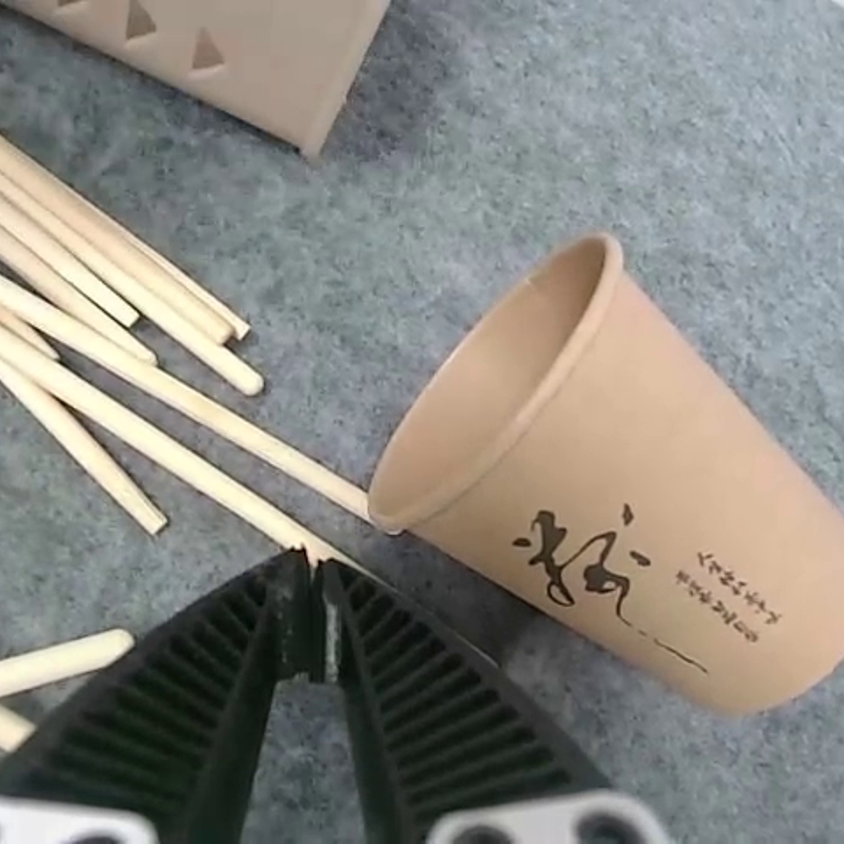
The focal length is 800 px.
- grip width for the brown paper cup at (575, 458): 49 mm.
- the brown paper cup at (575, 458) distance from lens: 120 mm.
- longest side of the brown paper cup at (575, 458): 86 mm.
